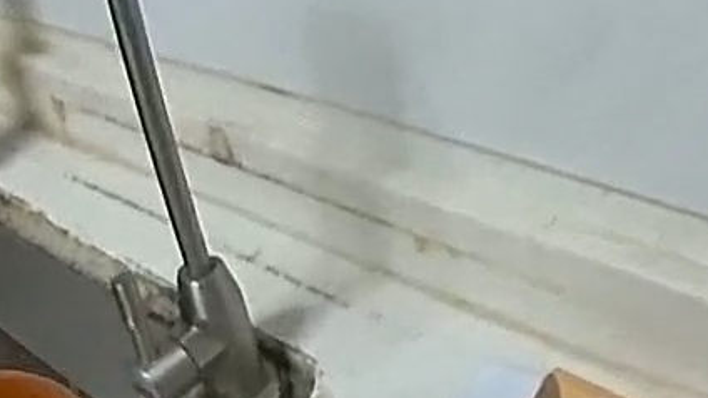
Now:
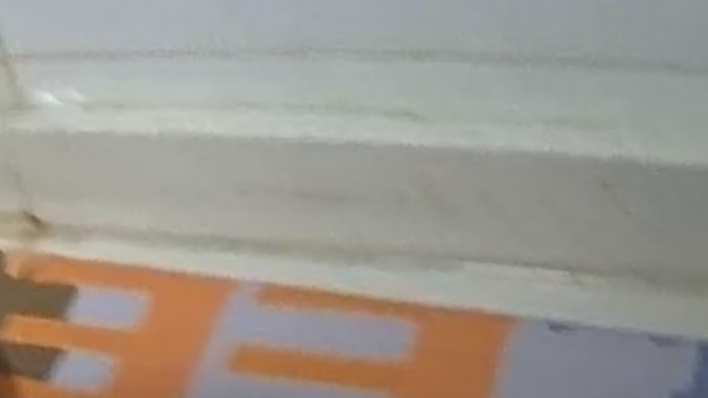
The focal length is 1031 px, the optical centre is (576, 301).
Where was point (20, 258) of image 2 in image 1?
out of view
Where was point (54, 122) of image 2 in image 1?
out of view
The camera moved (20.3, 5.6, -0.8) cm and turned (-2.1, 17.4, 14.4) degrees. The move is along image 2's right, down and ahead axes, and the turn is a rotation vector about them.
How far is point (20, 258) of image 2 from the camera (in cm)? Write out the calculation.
Same point in image 1: out of view, so can't triangulate
Depth by eye ≈ 31.6 cm
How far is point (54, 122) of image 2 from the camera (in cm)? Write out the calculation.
Same point in image 1: out of view, so can't triangulate
Depth by eye ≈ 31.5 cm
